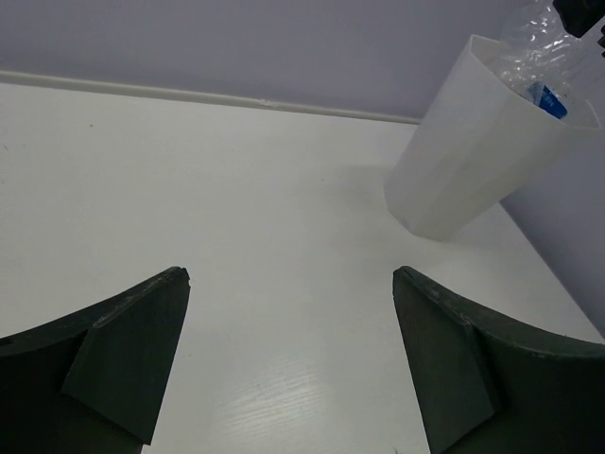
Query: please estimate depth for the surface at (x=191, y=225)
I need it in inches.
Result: 19.6 inches
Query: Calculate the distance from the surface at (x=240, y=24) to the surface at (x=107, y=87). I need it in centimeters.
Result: 24.8 centimeters
